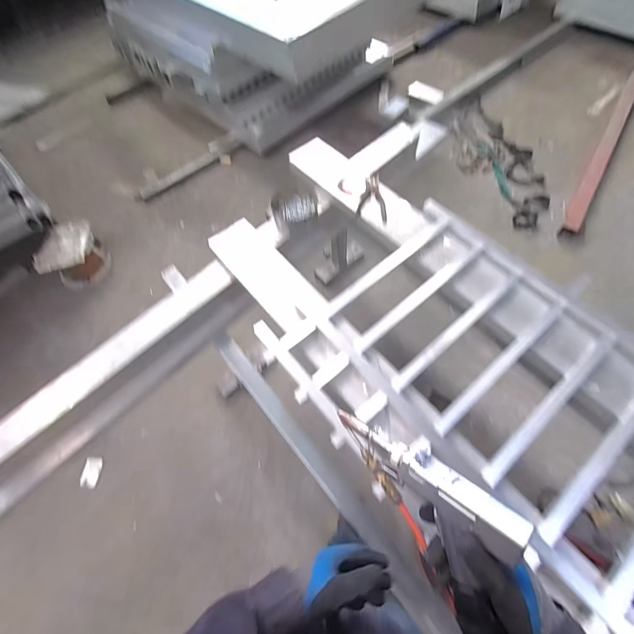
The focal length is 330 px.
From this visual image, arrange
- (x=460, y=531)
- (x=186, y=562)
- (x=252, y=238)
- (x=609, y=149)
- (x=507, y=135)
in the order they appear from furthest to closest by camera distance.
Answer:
1. (x=507, y=135)
2. (x=609, y=149)
3. (x=186, y=562)
4. (x=252, y=238)
5. (x=460, y=531)

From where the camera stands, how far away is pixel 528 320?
3.000ft

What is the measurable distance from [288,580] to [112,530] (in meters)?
1.226

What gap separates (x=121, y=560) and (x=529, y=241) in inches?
92.71

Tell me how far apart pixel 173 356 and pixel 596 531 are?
1.575 meters

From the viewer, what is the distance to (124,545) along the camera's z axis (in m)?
1.239

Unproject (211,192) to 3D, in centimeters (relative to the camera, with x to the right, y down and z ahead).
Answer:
(-63.9, -75.6, 201.9)

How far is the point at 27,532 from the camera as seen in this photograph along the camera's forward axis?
1195 millimetres

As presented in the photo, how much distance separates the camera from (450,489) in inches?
13.69

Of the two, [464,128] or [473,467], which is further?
[464,128]

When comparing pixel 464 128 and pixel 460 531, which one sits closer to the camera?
pixel 460 531

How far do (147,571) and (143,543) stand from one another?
9.3 cm

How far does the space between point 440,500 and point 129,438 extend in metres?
1.394

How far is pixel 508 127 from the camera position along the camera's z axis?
2.272 meters

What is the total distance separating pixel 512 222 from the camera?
1.834 meters

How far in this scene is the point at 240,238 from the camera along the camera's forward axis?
1.075m

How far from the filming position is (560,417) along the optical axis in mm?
1303

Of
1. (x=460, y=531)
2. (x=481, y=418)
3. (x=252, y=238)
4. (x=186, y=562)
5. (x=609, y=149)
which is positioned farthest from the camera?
(x=609, y=149)

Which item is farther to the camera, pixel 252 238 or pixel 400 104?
pixel 400 104

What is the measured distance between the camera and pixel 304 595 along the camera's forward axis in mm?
375

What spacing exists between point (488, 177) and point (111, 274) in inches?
86.77

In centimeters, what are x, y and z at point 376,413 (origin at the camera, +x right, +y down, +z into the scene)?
(14.1, 22.8, 78.9)

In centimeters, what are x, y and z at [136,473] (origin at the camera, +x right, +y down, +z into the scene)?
(-72.3, 62.8, 133.6)
